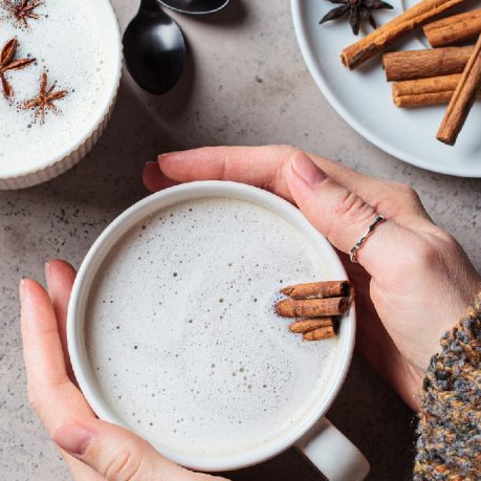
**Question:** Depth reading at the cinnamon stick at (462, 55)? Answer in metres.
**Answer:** 0.46 metres

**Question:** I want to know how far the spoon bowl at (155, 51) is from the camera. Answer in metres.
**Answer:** 0.46 metres

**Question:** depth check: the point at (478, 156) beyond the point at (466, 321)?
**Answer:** yep

